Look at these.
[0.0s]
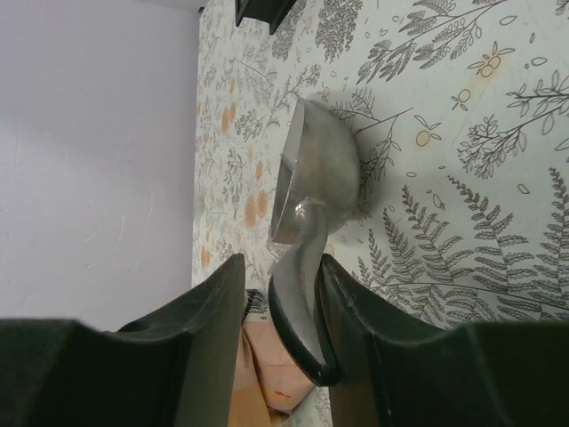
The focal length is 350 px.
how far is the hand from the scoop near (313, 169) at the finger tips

5.9 cm

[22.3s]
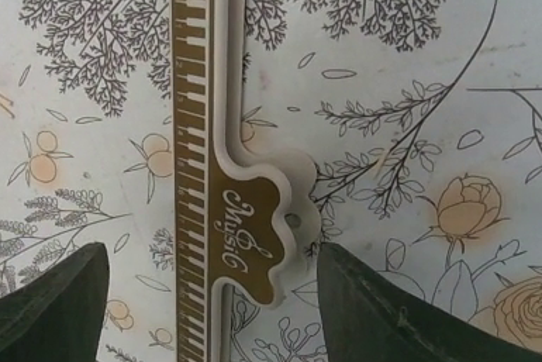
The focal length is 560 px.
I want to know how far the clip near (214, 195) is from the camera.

16.5 cm

